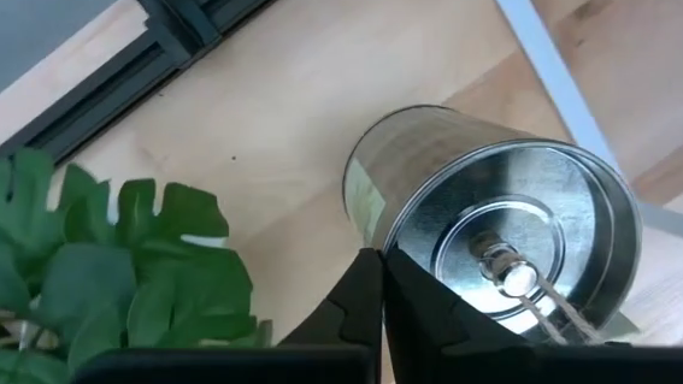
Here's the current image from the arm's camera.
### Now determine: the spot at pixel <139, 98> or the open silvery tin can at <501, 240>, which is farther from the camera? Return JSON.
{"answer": "spot at pixel <139, 98>"}

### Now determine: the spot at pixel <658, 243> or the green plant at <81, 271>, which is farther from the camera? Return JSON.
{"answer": "spot at pixel <658, 243>"}

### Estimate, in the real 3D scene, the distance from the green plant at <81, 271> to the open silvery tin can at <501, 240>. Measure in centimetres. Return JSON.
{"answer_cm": 12.5}

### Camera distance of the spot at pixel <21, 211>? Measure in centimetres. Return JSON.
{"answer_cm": 11.8}

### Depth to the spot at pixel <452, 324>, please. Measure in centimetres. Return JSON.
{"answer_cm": 6.4}

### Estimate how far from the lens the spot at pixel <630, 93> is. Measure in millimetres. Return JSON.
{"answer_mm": 233}

